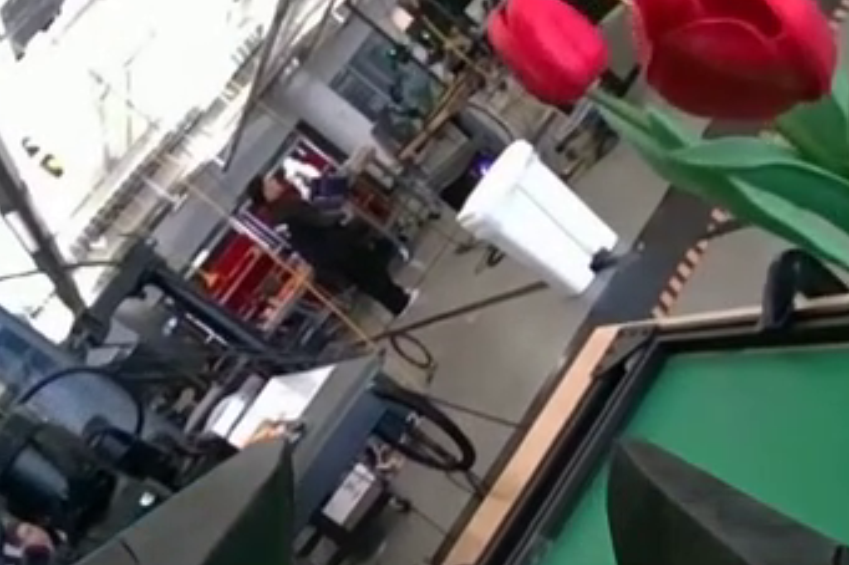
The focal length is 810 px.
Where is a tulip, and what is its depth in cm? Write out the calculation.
Position in the image: (735, 46)
Edges: (636, 39), (832, 39)
Size in the image = 832 - 636 = 196 px
Real size: about 3.6 cm
Depth = focal length * real size / size in the image = 810 * 3.6 / 196 = 14.9 cm
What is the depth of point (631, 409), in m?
0.715
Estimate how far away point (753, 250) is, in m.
2.580
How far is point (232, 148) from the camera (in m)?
4.679
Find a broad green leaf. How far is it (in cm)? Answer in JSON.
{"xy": [753, 160], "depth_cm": 18.6}
